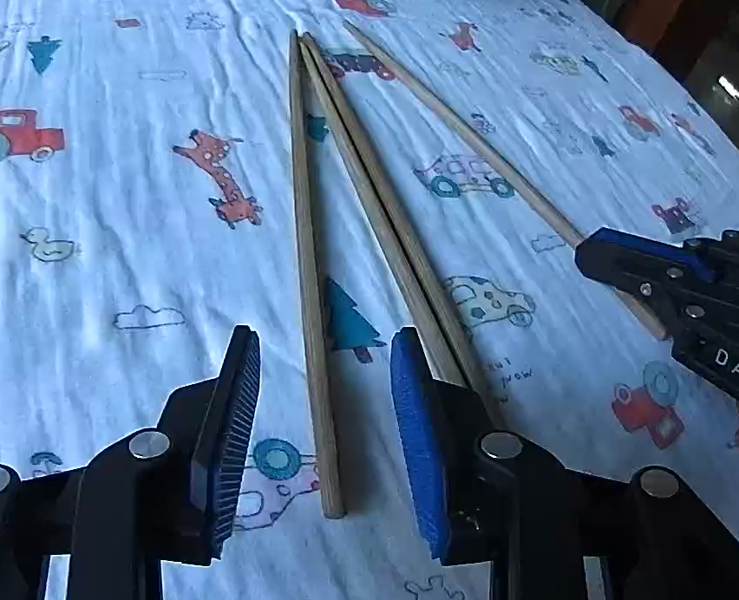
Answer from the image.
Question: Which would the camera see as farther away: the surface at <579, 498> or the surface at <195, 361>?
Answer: the surface at <195, 361>

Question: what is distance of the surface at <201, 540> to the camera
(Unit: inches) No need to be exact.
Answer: 3 inches

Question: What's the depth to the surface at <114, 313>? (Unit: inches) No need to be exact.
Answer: 6 inches

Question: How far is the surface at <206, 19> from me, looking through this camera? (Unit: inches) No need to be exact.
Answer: 10 inches

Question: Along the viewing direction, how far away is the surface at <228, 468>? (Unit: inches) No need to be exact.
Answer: 3 inches

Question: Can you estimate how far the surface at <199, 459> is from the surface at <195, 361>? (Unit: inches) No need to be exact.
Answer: 3 inches

